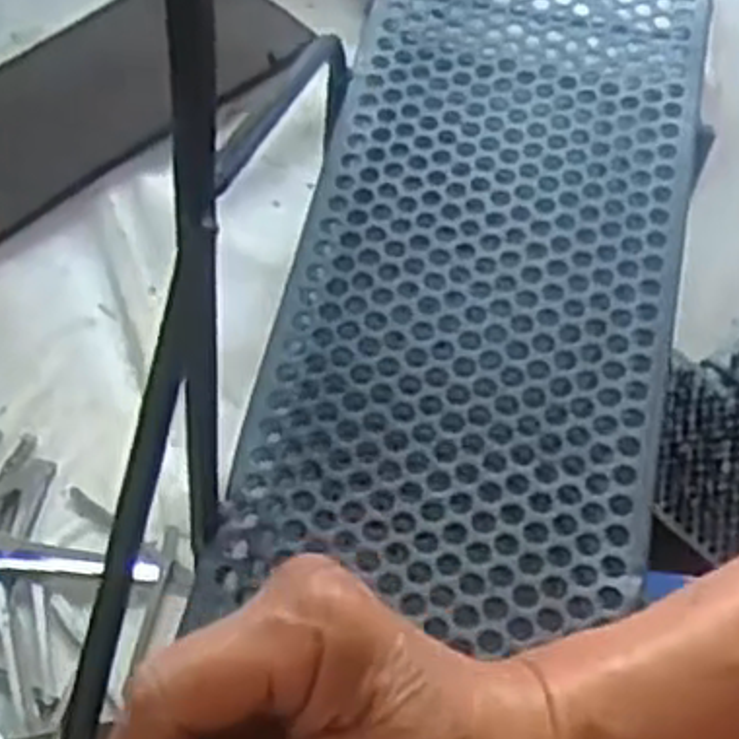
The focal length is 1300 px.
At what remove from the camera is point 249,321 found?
0.58 metres

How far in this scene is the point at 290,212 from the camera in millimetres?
608

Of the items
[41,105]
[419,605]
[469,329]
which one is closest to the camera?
[419,605]

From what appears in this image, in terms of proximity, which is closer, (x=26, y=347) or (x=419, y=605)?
(x=419, y=605)

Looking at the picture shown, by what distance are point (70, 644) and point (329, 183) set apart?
208 mm

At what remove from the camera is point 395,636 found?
31.6cm

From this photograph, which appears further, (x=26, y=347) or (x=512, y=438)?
(x=26, y=347)

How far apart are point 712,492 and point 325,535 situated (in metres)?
0.70

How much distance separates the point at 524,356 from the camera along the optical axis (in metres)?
0.48

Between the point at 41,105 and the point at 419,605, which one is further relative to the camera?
the point at 41,105

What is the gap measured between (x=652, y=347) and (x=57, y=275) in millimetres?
257

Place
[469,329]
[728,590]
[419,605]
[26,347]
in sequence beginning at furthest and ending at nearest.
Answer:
[26,347], [469,329], [419,605], [728,590]

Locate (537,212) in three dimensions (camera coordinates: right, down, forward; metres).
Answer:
(0.066, -0.061, 0.518)

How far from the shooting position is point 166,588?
493 mm

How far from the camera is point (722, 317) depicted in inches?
51.49

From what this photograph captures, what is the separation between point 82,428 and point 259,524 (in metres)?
0.12

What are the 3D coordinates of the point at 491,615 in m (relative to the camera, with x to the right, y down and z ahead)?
(0.039, 0.080, 0.424)

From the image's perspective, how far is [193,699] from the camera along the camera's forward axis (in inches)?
12.09

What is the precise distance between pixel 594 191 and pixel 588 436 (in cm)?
11.3

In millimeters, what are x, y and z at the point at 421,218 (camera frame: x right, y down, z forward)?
(20, -59, 515)

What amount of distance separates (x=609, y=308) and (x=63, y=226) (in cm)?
24.7

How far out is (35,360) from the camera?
542 mm

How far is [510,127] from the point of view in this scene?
547mm
